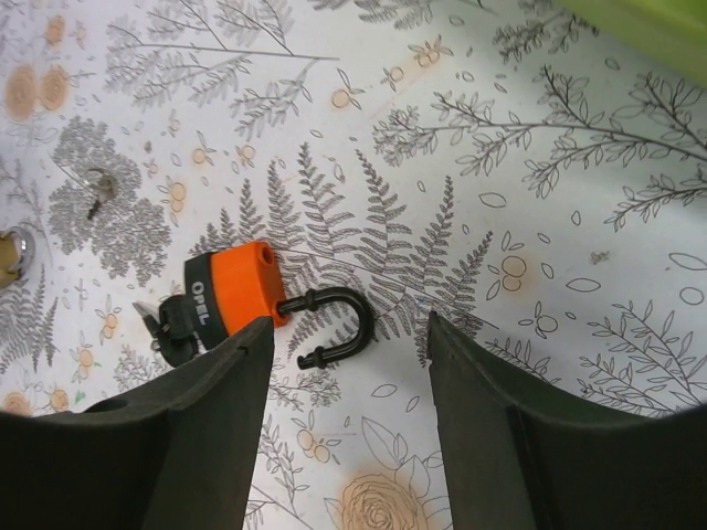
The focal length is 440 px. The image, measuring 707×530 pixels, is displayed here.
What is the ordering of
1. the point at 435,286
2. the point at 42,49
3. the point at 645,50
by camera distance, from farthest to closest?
the point at 42,49 → the point at 435,286 → the point at 645,50

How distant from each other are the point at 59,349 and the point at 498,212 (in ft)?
0.971

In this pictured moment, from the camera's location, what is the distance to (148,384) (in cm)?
8.8

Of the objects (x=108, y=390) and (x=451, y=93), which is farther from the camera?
(x=108, y=390)

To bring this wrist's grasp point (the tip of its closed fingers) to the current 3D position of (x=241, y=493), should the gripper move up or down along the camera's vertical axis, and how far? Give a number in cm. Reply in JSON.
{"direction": "down", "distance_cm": 3.7}

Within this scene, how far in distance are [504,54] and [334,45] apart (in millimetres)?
77

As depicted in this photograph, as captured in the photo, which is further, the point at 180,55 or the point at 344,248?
the point at 180,55

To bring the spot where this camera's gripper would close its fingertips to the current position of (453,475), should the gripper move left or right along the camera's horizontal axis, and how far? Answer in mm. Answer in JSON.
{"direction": "right", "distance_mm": 27}

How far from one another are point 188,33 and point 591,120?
0.687ft

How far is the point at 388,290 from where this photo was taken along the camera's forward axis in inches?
7.38

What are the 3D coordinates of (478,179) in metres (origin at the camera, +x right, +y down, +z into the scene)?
(0.049, -0.036, 0.170)

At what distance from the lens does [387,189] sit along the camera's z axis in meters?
0.187

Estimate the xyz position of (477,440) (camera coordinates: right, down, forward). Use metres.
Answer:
(0.025, 0.035, 0.089)

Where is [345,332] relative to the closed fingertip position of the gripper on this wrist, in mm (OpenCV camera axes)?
(-3, 9, 48)

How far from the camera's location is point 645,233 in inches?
5.75

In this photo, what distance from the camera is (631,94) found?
0.147 metres

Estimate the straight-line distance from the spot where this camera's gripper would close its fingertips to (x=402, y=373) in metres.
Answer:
0.049

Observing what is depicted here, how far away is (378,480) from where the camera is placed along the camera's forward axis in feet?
0.625

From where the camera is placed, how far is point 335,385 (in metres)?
0.199

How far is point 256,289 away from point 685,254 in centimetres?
16.2

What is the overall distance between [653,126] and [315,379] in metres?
0.166

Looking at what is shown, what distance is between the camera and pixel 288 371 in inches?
8.28

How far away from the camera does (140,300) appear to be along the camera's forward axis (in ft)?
0.840

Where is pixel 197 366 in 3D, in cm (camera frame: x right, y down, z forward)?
(-3.5, 2.2, 9.8)

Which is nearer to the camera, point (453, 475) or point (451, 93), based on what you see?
point (453, 475)

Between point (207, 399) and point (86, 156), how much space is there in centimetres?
26.1

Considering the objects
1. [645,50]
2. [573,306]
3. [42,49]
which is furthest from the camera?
[42,49]
